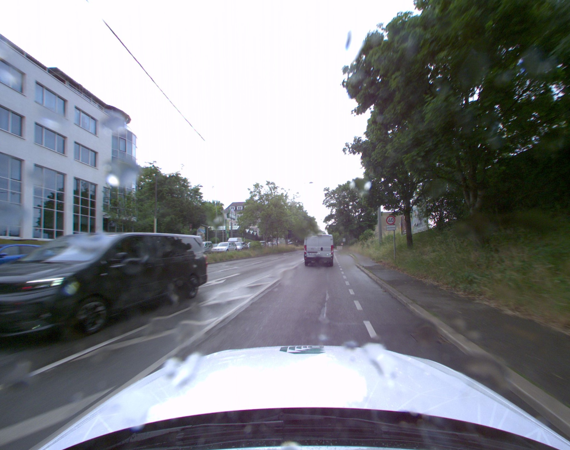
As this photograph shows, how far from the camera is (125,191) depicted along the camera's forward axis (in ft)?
101

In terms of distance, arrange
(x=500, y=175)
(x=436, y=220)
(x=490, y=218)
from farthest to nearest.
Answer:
(x=436, y=220), (x=490, y=218), (x=500, y=175)

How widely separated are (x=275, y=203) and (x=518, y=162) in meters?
34.3

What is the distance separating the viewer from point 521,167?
28.3 feet

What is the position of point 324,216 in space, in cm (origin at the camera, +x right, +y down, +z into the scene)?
(882, -175, 6005)

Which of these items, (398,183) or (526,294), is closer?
(526,294)

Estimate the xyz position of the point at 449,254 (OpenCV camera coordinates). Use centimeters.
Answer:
(613, 110, 974)

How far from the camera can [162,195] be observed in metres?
41.4

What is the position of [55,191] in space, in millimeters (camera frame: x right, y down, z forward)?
(-20044, -2854, 25010)

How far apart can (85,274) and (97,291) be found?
0.57 meters

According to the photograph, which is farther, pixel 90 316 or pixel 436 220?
pixel 436 220

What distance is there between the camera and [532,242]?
6.84 metres

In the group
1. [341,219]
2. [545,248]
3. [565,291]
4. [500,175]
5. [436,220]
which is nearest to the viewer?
[565,291]

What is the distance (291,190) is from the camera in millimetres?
62108

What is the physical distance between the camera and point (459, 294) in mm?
6744

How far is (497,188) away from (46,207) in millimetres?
31754

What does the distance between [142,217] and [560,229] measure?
114ft

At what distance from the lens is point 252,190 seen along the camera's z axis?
43058 millimetres

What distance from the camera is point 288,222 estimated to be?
163 feet

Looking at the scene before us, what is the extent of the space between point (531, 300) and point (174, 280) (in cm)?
798

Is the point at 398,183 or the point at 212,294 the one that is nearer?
the point at 212,294

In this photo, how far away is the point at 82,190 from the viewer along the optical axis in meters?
31.5

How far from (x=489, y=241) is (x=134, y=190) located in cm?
3772
